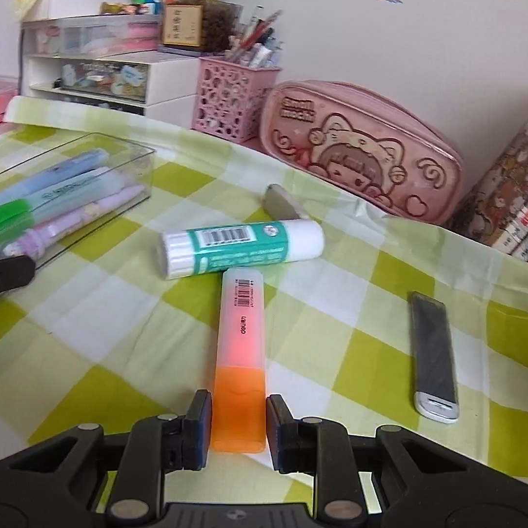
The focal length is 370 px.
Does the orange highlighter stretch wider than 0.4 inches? Yep.
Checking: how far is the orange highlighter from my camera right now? 5.8 inches.
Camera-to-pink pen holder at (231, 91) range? 14.2 inches.
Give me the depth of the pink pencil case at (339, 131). 12.4 inches.
